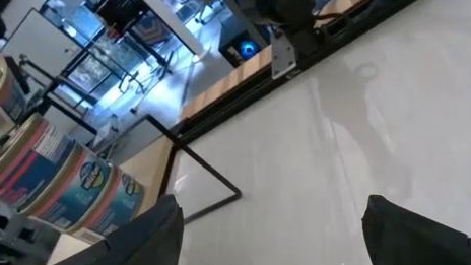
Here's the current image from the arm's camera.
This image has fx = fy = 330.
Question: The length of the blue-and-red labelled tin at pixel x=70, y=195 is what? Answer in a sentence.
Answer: I make the blue-and-red labelled tin at pixel x=70, y=195 about 7.4 centimetres.

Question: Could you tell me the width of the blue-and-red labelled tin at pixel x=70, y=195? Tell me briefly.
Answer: Maybe 4.0 centimetres.

